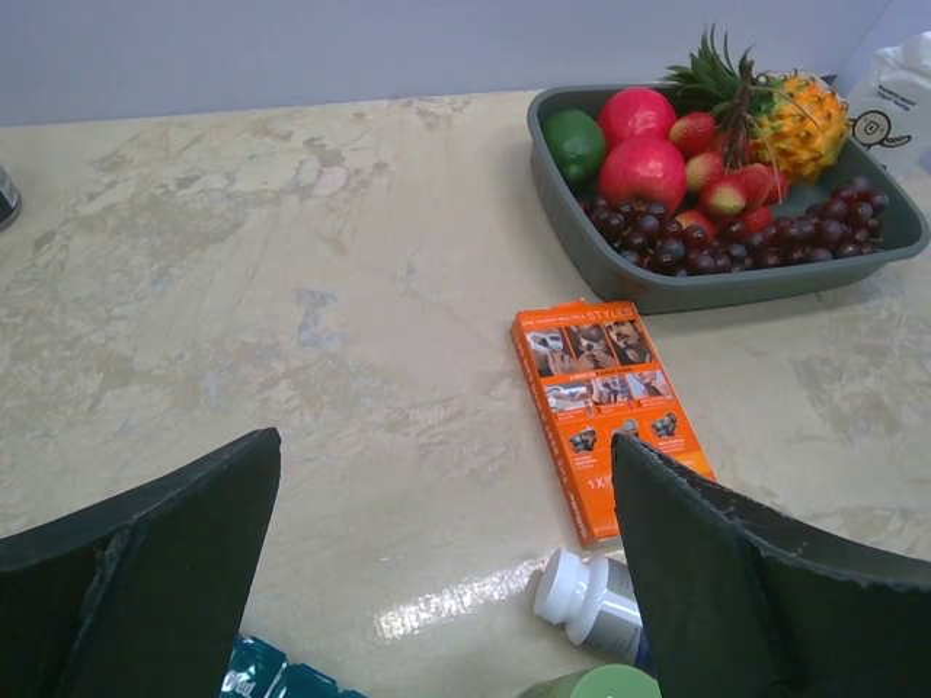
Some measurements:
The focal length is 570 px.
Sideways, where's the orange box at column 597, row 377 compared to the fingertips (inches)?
right 3.8
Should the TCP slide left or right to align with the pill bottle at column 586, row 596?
right
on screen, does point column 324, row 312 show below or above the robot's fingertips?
Above.
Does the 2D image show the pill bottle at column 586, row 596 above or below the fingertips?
Below.
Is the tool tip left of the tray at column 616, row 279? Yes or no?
Yes.
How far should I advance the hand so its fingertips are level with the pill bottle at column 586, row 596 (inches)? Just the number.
0.9
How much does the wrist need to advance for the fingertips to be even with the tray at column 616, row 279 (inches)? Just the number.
10.1
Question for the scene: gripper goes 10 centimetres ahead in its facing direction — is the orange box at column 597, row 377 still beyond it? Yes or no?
Yes.
